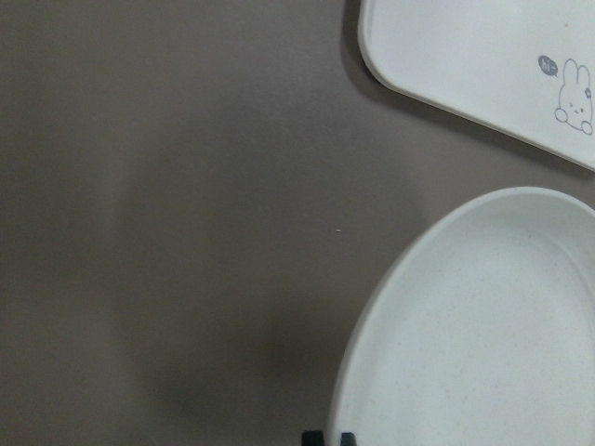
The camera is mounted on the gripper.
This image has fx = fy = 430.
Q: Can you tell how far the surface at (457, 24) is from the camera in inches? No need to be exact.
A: 12 in.
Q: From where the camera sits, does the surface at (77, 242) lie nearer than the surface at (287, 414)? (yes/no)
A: Yes.
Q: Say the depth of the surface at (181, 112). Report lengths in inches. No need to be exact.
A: 9 in.
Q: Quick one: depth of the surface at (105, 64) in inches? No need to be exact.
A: 8 in.
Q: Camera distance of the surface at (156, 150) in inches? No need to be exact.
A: 8 in.
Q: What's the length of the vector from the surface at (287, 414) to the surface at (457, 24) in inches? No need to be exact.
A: 11 in.
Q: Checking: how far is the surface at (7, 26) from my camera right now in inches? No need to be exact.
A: 7 in.
